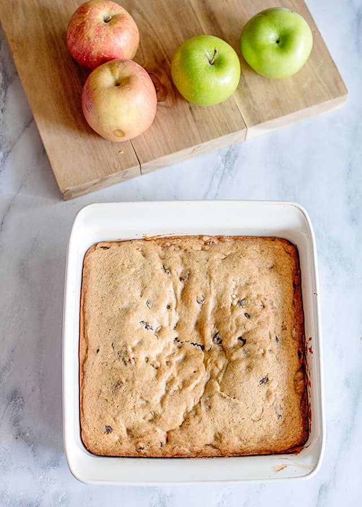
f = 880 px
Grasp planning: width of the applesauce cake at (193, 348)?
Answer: ~21.3 centimeters
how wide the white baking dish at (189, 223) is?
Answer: ~24.4 centimeters
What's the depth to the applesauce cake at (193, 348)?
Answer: ~83.9 centimeters
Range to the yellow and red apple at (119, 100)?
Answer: ~87.3 centimeters
